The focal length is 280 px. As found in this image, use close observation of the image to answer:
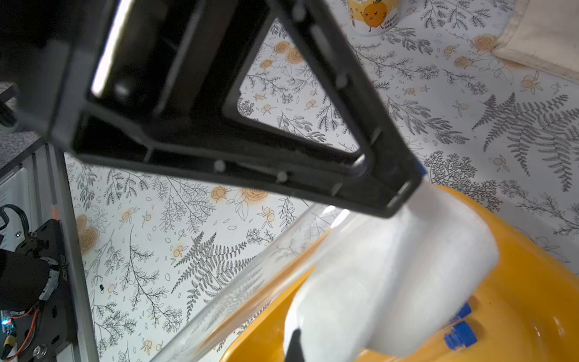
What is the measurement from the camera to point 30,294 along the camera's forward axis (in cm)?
36.6

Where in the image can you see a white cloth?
[392,274]

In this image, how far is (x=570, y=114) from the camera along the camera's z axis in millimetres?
259

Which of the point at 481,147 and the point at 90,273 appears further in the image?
the point at 90,273

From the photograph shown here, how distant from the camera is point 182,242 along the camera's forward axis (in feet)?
1.17

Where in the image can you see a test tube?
(234, 291)

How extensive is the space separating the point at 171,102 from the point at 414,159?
0.06 m

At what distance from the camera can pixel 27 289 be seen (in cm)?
36.2

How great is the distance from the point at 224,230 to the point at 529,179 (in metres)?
0.32

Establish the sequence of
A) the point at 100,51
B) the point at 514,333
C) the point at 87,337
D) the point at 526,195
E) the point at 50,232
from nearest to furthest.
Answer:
the point at 100,51 < the point at 514,333 < the point at 526,195 < the point at 87,337 < the point at 50,232

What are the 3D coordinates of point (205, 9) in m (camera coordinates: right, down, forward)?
(-0.017, -0.032, 0.058)

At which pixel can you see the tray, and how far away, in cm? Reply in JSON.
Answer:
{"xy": [552, 343], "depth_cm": 18.8}

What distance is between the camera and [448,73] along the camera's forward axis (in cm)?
33.0

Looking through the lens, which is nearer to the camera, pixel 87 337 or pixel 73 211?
pixel 87 337

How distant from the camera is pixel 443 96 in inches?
12.53

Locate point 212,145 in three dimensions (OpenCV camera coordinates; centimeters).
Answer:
(-1.8, -0.8, 6.8)

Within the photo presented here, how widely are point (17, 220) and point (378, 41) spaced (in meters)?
0.61

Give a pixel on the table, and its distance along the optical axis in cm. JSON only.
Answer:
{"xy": [466, 114], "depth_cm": 29.7}

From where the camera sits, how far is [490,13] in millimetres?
350

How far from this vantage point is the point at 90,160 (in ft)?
0.21

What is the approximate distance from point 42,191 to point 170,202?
0.958ft
